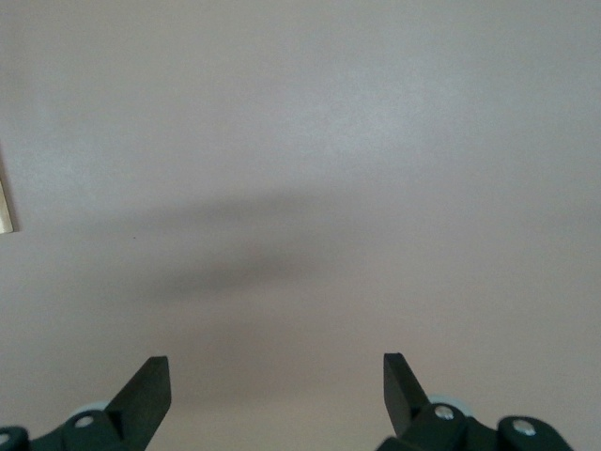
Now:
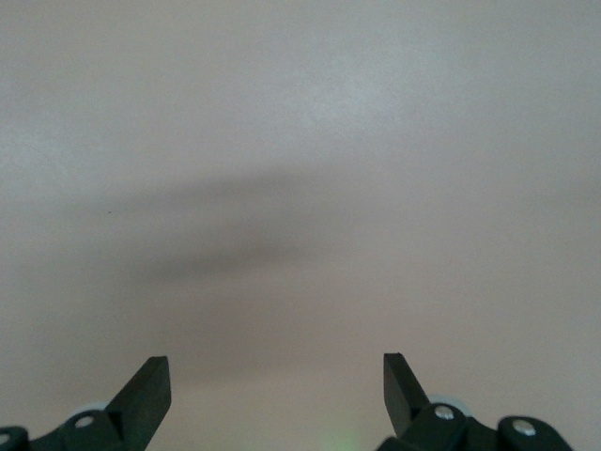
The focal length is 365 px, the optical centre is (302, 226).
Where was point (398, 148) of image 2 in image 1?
[419, 180]
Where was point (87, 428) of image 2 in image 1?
on the gripper
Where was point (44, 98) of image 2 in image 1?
[79, 128]
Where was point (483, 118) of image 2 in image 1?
[504, 152]
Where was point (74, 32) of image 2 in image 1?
[111, 68]
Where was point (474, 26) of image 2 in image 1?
[495, 64]
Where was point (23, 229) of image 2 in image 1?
[51, 252]
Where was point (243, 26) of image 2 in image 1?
[270, 63]
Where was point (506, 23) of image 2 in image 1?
[527, 60]
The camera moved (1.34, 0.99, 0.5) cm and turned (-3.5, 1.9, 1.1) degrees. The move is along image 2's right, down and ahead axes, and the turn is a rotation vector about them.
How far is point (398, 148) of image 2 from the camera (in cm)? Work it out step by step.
Same point in image 1: (419, 180)
Lens distortion: small
Corrected for the turn = (419, 180) rotated by (3.5, -1.9, -1.1) degrees = (406, 156)
Shift in x = 406 - 398 = 8 px, too small to triangulate
Estimated depth ≈ 52.1 cm
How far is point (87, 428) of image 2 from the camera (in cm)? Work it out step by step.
Same point in image 1: it moves with the camera, so can't triangulate
Estimated depth ≈ 9.9 cm
